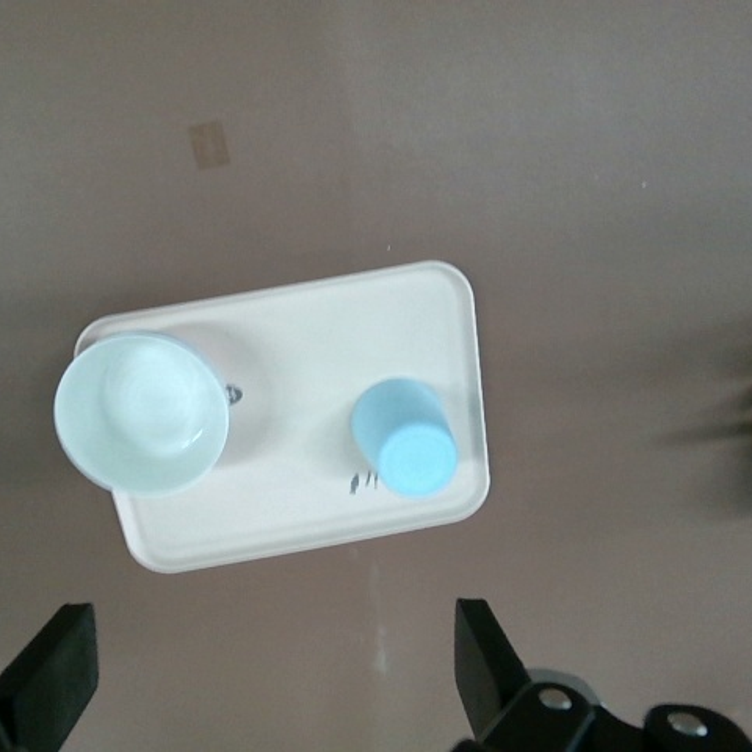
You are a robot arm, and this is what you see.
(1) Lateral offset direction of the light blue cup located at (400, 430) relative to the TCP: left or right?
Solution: right
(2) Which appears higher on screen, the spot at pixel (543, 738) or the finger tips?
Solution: the finger tips
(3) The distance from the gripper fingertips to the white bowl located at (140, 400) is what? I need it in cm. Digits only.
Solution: 32.6
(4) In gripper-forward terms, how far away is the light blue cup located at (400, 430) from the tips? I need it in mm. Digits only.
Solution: 249
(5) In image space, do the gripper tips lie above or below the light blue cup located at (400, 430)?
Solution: below
